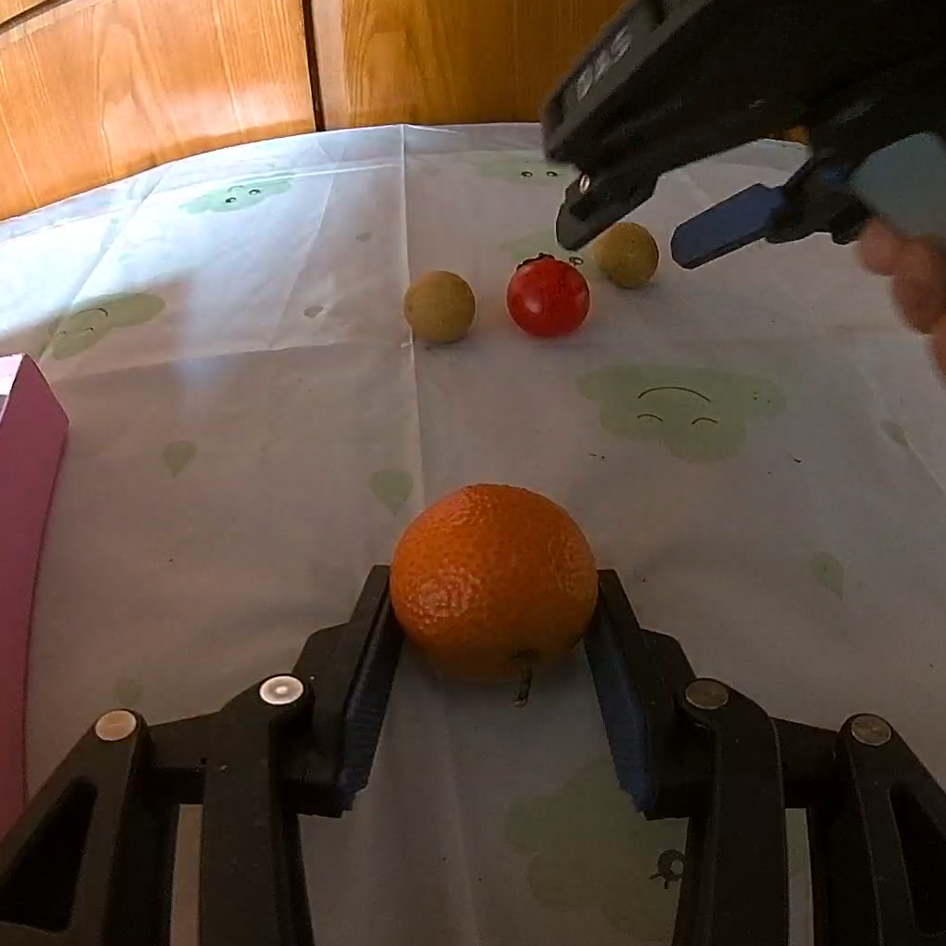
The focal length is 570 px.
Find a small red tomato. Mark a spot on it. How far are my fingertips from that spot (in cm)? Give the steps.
Where the fingertips would meet: at (490, 584), depth ~ 13.1 cm
Small red tomato: at (549, 295), depth ~ 17.8 cm
Ahead = object depth - fingertip depth = 17.8 - 13.1 = 4.7 cm
Right of the fingertips ~ 1.9 cm
Down from the fingertips ~ -8.1 cm
Total distance = sqrt(ahead**2 + right**2 + down**2) = sqrt(4.7**2 + 1.9**2 + (-8.1)**2) = 9.6 cm
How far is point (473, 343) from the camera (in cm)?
18.5
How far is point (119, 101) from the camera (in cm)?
29.2
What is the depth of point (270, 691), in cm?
7.3
